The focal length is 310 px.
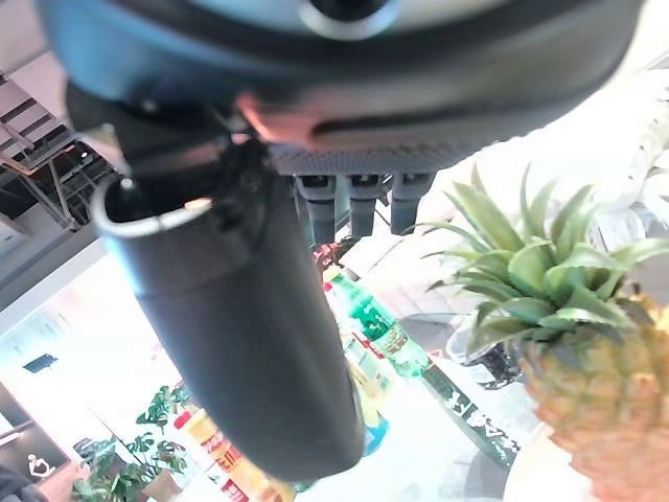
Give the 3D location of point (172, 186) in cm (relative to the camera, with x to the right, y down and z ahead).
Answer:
(-2.7, -1.3, 5.4)

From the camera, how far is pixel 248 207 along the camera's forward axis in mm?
58

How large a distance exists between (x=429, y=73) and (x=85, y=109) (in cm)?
5.3

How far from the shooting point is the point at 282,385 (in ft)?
0.254

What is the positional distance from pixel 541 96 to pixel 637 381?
178mm

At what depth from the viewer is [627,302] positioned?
16.8 cm

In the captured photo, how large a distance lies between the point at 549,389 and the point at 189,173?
0.674 feet

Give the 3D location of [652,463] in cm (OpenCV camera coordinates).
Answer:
(16.4, 10.3, 15.4)

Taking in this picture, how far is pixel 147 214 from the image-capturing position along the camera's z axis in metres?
0.058

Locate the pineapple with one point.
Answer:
(595,402)

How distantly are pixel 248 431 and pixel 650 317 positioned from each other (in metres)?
0.205

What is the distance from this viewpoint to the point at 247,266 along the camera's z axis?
6.1cm

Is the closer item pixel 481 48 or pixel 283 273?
pixel 481 48

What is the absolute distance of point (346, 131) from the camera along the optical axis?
5.4 cm

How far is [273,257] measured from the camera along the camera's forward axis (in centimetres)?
6.4

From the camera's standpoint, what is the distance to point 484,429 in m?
0.313

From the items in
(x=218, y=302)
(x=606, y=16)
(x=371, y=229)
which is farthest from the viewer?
(x=371, y=229)
